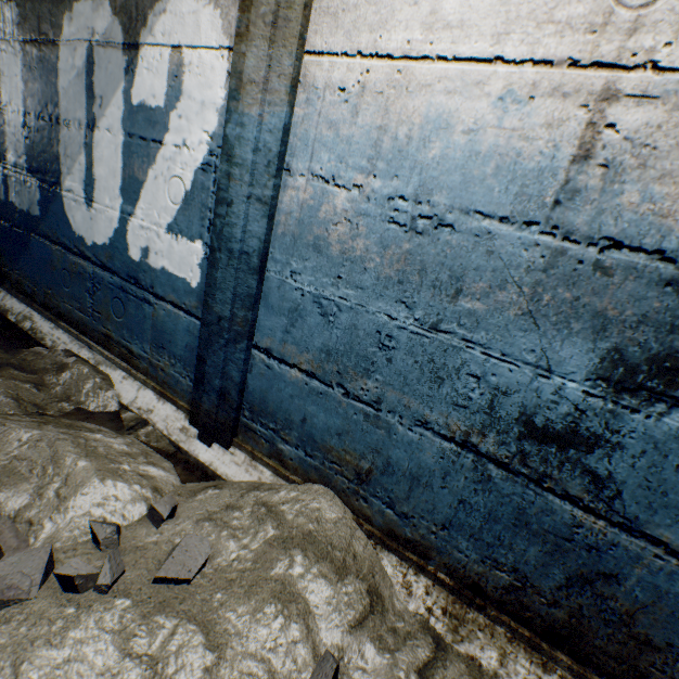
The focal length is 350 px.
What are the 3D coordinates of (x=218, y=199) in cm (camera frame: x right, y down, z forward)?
(-45, -52, 128)

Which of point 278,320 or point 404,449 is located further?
point 278,320

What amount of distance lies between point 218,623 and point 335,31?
169cm

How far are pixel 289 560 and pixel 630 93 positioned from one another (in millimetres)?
1474

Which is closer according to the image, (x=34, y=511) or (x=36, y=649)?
(x=36, y=649)

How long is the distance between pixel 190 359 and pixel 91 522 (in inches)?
27.8

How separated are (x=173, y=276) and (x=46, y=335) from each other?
121cm

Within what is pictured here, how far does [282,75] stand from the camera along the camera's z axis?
1.07 meters

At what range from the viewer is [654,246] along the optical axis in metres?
0.76

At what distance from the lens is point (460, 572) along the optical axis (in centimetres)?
112

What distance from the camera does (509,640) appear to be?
105 cm

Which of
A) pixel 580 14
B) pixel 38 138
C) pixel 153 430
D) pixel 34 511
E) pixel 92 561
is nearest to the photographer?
pixel 580 14

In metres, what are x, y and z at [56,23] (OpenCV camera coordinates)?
(-1.32, -1.47, 1.61)

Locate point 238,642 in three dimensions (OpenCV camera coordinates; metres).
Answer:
(-0.26, 0.79, 0.90)

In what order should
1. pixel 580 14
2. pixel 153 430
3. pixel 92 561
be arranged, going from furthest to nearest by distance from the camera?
1. pixel 153 430
2. pixel 92 561
3. pixel 580 14

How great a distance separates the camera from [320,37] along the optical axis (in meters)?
1.03

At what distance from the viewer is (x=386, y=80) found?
959 mm

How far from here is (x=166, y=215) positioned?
1489 mm

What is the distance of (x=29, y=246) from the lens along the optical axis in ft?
7.02

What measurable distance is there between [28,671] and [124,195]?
166cm

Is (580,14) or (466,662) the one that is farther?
(466,662)

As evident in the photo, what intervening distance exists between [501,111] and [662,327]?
62cm

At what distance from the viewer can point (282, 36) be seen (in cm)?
104
